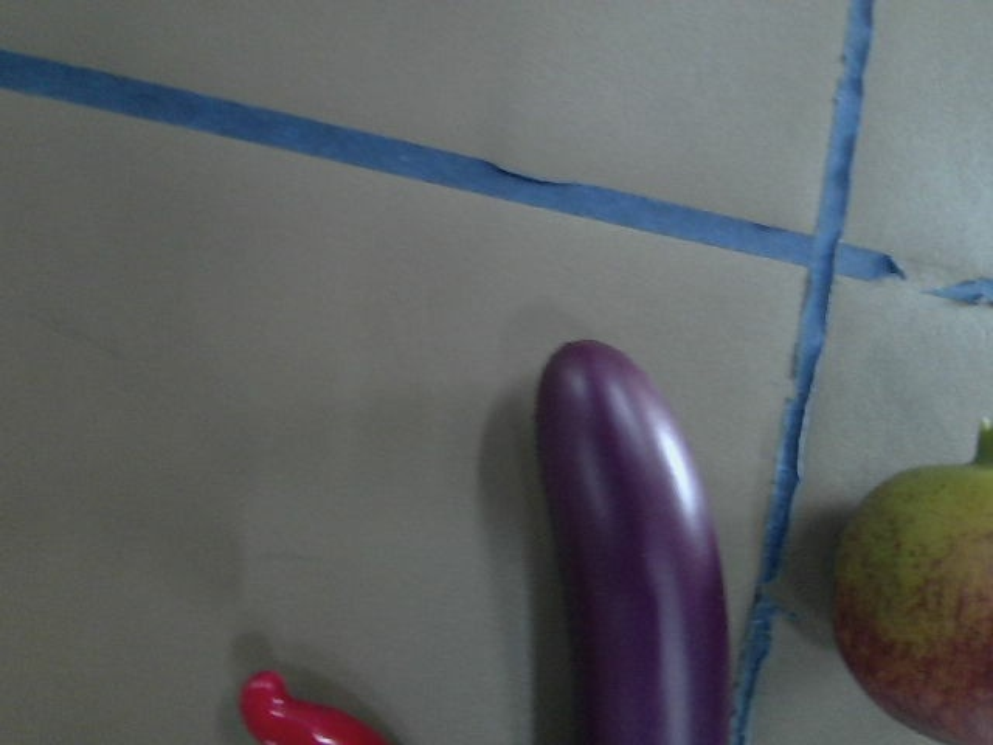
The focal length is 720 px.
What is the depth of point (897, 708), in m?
0.189
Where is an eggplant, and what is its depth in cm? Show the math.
Location: (632, 523)
Opposite edges: (559, 556), (714, 533)
Span in the image = sqrt((714 - 559)^2 + (556 - 533)^2) = 157 px
Actual span ≈ 4.2 cm
Distance = focal length * actual span / span in the image = 720 * 4.2 / 157 = 19.3 cm
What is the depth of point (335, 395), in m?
0.198
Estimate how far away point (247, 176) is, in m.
0.193
